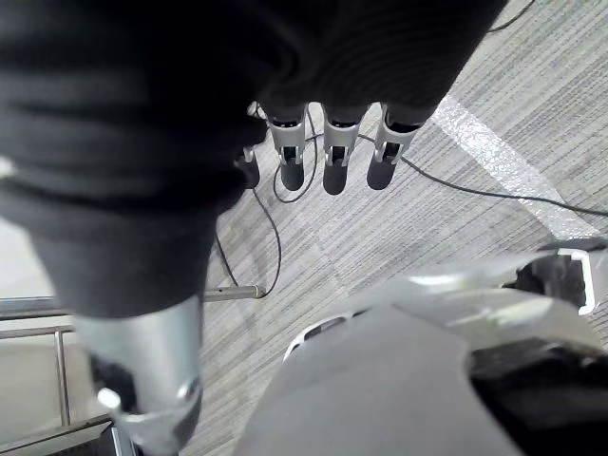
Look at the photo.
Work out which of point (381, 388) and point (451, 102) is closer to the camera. Point (381, 388).
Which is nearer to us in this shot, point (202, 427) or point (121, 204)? Point (121, 204).
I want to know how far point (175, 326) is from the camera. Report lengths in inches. Roughly 2.7 in.
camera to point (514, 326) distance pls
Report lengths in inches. Roughly 4.3 in.
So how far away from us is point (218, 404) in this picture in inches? Roughly 36.7 in.
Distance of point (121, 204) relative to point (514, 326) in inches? Roughly 5.3 in.
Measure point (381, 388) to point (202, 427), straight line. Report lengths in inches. Roughly 43.3 in.
